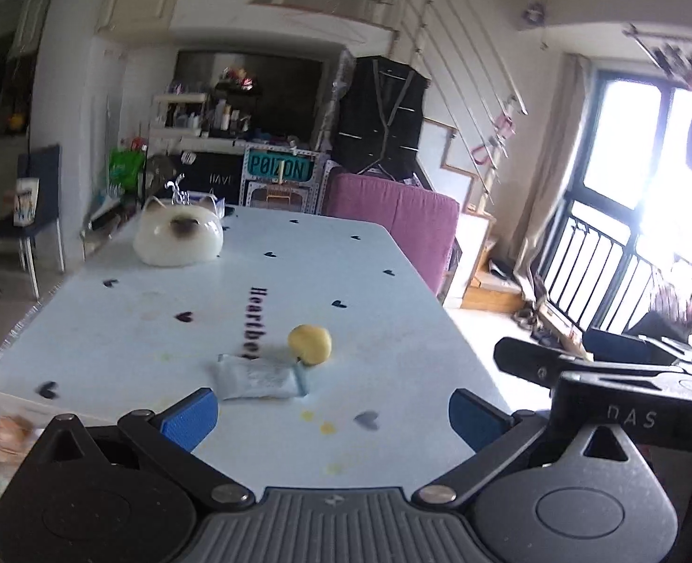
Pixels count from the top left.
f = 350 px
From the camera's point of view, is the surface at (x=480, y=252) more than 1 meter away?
yes
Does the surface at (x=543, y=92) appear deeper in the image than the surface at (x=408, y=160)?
yes
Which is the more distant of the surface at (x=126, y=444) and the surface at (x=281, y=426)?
the surface at (x=281, y=426)
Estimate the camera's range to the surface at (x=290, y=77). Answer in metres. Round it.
around 1.9 meters
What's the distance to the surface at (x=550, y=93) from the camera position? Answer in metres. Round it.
around 2.2 meters
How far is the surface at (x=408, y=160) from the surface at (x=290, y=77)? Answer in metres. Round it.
around 0.9 meters
